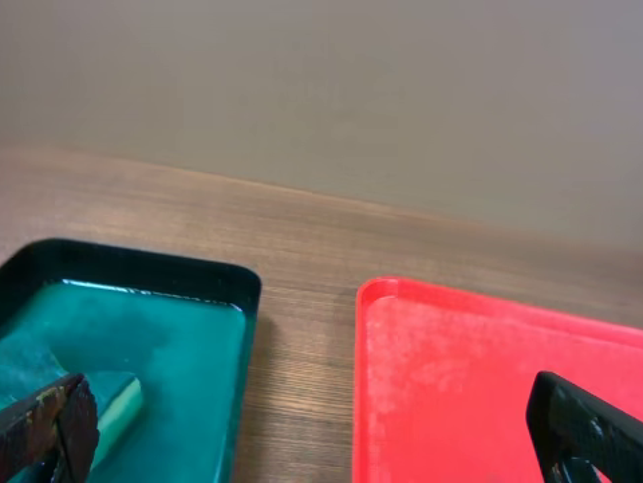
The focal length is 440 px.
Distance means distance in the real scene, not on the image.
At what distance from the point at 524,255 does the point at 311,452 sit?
16.66 inches

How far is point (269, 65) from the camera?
539mm

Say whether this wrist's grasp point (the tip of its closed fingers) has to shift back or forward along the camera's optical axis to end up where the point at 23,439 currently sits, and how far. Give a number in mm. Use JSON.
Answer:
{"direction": "back", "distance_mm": 24}

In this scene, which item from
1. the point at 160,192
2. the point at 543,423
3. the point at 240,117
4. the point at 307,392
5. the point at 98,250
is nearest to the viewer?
the point at 543,423

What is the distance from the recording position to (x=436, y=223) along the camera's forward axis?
0.610 meters

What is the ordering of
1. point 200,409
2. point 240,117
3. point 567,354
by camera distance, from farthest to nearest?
point 240,117
point 567,354
point 200,409

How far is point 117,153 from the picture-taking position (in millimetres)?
603

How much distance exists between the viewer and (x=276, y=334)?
0.358 m

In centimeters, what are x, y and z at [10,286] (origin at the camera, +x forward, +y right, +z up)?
(31.1, -22.8, -3.3)

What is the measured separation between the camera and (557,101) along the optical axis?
1.813ft

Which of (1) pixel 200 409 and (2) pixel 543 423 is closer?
(2) pixel 543 423

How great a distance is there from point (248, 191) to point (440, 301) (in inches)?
11.65

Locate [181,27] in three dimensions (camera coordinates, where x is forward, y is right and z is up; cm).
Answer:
(51.9, -16.9, 25.8)

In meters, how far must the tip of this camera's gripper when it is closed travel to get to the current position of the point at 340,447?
0.208

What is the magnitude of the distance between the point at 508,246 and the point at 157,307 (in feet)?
1.494

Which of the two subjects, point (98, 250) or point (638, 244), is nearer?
point (98, 250)

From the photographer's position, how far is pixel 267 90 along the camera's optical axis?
21.84 inches

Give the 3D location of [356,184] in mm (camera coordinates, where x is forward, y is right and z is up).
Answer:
(620, 50, 81)

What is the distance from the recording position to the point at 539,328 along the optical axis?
43.0 centimetres

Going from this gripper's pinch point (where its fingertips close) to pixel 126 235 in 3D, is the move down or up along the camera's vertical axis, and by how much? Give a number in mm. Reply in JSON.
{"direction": "up", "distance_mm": 40}

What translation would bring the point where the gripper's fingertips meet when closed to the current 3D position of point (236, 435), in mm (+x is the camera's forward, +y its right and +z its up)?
(150, -46, -76)

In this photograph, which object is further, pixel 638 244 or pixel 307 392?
pixel 638 244

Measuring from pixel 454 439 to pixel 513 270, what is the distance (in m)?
0.295

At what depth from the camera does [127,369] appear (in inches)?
11.56

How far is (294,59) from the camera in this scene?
0.534 m

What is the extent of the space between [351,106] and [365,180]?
0.105m

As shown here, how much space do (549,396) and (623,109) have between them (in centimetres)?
61.1
